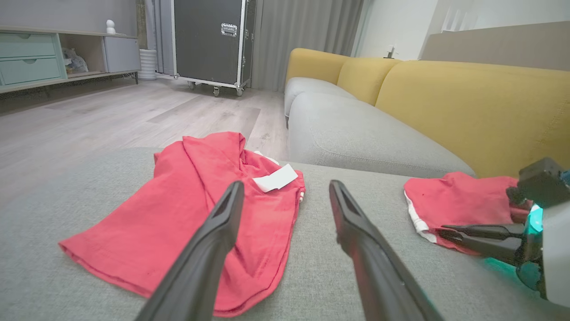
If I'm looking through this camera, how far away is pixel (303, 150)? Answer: 73.4 centimeters
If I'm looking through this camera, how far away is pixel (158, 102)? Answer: 193.8 centimeters
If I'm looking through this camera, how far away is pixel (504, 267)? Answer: 23.7 centimeters
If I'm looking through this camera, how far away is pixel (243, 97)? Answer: 264.0 centimeters
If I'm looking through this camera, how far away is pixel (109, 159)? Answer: 35.6 centimeters
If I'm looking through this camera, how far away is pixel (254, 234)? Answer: 22.4 centimeters
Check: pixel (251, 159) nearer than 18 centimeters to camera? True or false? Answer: false
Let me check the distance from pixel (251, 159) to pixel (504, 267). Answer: 34.2 centimeters
